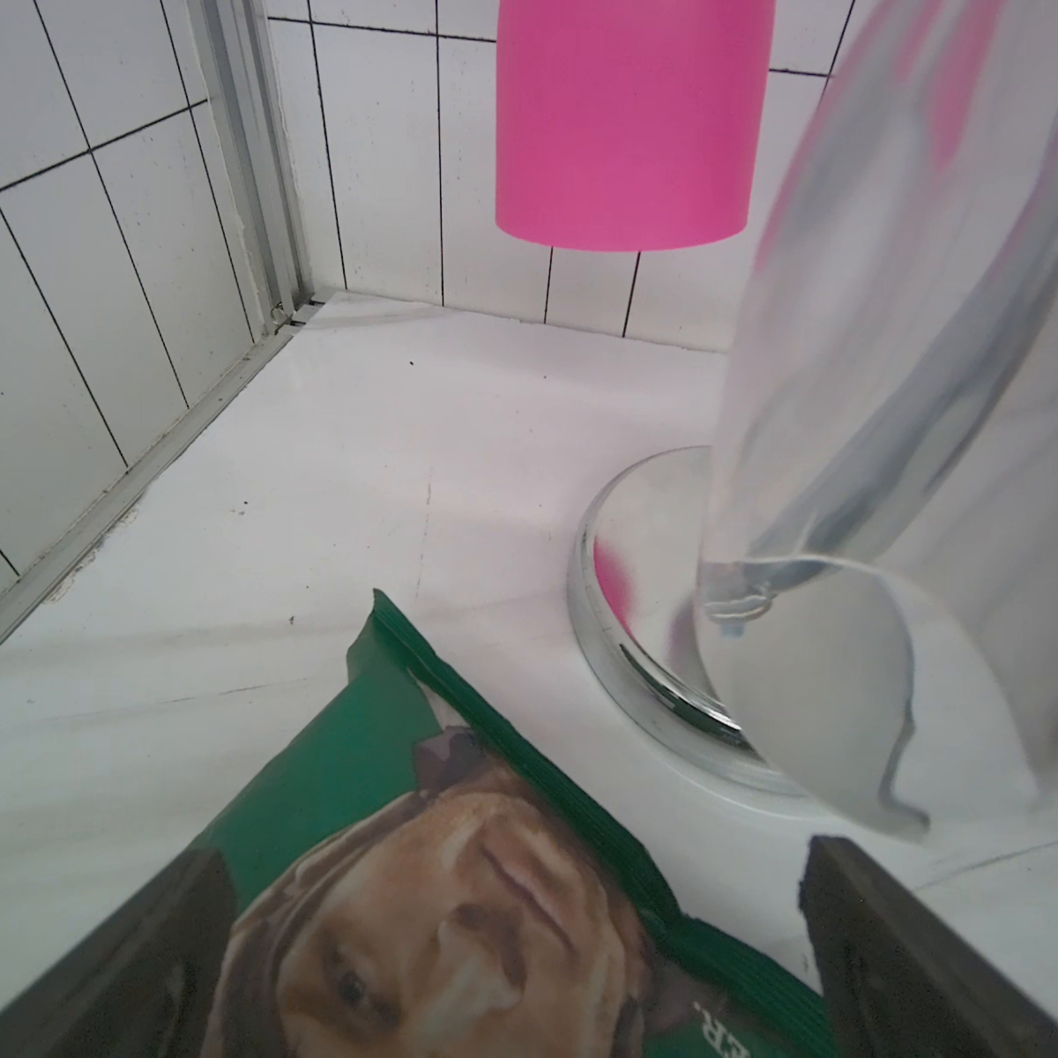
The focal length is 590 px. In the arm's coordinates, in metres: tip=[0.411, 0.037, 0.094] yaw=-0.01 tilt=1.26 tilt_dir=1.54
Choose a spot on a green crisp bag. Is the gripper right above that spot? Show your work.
Green crisp bag: at (443, 826)
Going straight down, the gripper lands at: (479, 922)
Gap right in the picture ≈ -0.007 m
Gap up in the picture ≈ 0.018 m
Picture right, in the arm's axes = (cos(yaw), sin(yaw)) = (cos(-0.01), sin(-0.01)) = (1.000, -0.010)
Picture up, in the arm's axes = (-sin(yaw), cos(yaw)) = (0.010, 1.000)
Move = gap right * picture right + gap up * picture up = -0.007 * (1.000, -0.010) + 0.018 * (0.010, 1.000) = (-0.007, 0.018) m
Target = tip + move = (0.411, 0.037) + (-0.007, 0.018) = (0.404, 0.055) m
Distance to move = sqrt((-0.007)^2 + 0.018^2) = 0.019 m
Lined up (within 0.02 m)? 0.019 < 0.02, so yes
